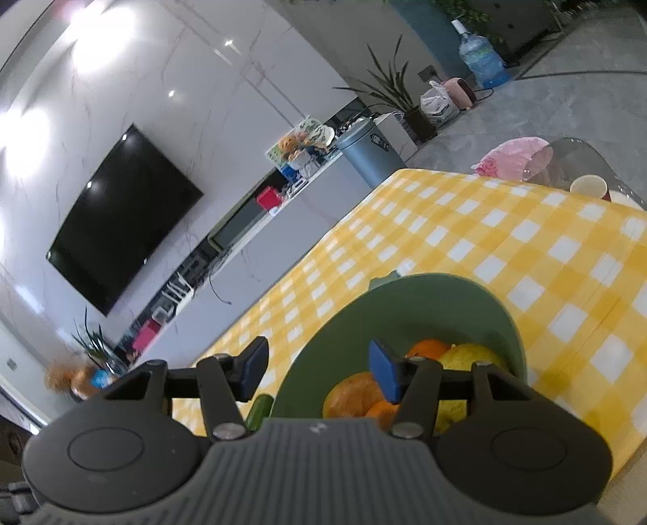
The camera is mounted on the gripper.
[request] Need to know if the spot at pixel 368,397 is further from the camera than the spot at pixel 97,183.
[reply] No
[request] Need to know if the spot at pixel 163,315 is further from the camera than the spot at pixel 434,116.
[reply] Yes
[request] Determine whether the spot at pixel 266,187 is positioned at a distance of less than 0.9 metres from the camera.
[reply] No
